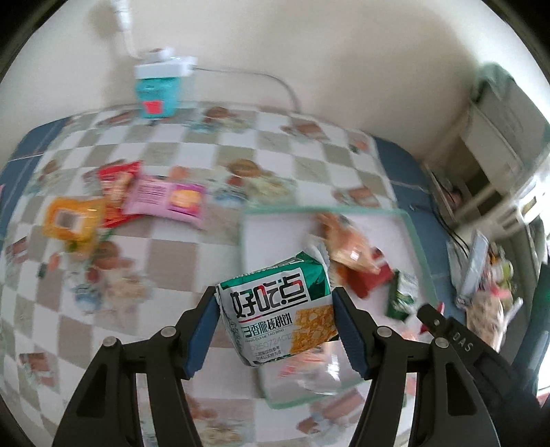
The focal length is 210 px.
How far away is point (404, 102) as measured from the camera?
14.67 inches

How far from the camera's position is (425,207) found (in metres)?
0.397

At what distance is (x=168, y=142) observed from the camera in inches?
12.06

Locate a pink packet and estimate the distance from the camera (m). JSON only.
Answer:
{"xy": [168, 201], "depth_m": 0.221}

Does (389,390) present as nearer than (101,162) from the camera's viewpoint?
Yes

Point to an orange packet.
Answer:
(74, 220)

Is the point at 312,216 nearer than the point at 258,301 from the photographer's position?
No

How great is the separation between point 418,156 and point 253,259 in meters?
0.628

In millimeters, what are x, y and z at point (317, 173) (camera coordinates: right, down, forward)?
(74, -108, 347)

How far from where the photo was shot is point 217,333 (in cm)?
20.6

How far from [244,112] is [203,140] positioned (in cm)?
12.4

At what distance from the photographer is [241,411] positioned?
0.169 metres

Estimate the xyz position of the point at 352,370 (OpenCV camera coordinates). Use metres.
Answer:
(0.098, 0.167, 0.213)

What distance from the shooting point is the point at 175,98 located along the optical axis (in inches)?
12.81

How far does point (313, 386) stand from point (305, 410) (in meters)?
0.060

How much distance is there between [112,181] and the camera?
210 mm

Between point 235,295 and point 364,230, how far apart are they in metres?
0.271

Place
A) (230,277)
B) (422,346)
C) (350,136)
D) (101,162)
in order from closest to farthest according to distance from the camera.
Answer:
1. (422,346)
2. (230,277)
3. (101,162)
4. (350,136)

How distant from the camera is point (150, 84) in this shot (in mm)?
260
